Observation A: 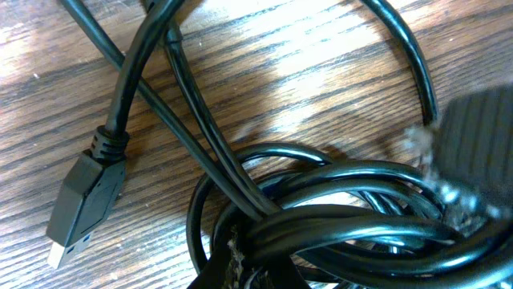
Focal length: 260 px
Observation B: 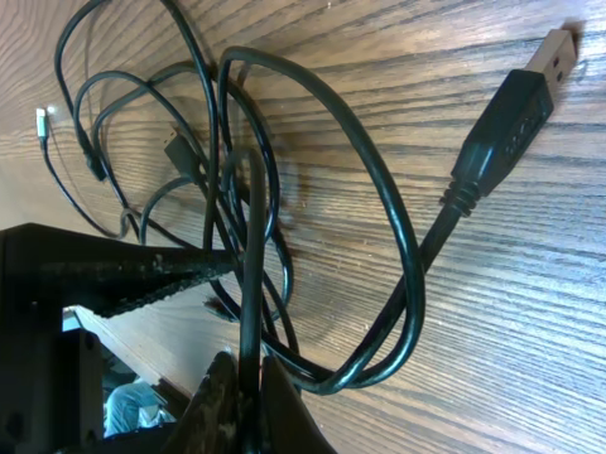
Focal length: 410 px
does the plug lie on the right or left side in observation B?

right

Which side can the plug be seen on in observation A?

left

